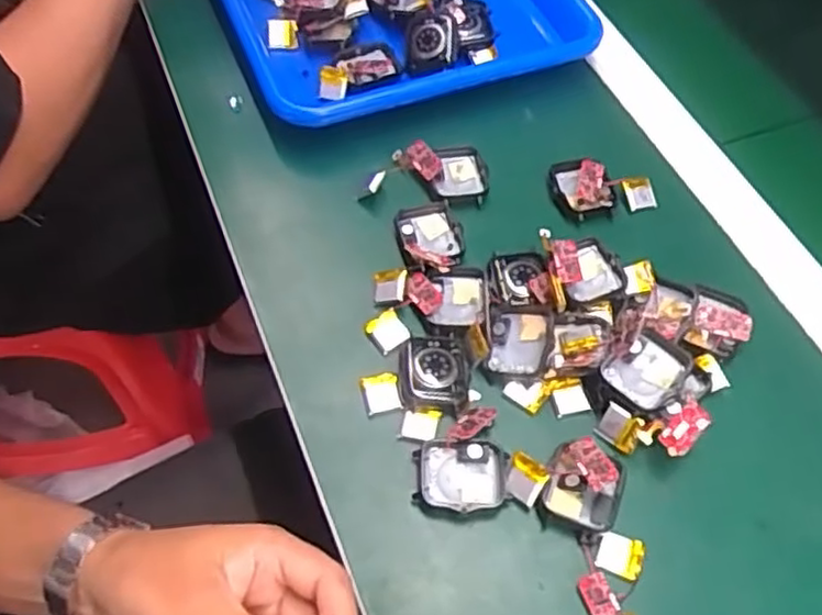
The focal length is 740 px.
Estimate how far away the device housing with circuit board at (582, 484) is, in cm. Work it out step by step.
Opposite edges: (594, 438), (574, 525)
Real size ≈ 4.4 cm
Apparent size = √((594 - 574)² + (525 - 438)²) = 89 px
Distance = focal length × real size / apparent size = 740 × 4.4 / 89 = 36.6 cm
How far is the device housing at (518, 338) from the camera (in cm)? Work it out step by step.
Opposite edges: (521, 306), (521, 379)
Real size ≈ 4.1 cm
Apparent size = 379 - 306 = 73 px
Distance = focal length × real size / apparent size = 740 × 4.1 / 73 = 41.6 cm
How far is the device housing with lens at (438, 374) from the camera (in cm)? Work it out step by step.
Opposite edges: (441, 336), (441, 410)
Real size ≈ 4.0 cm
Apparent size = 410 - 336 = 74 px
Distance = focal length × real size / apparent size = 740 × 4.0 / 74 = 40.0 cm
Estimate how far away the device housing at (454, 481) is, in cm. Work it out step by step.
Opposite edges: (417, 476), (506, 476)
Real size ≈ 4.6 cm
Apparent size = 506 - 417 = 89 px
Distance = focal length × real size / apparent size = 740 × 4.6 / 89 = 38.2 cm
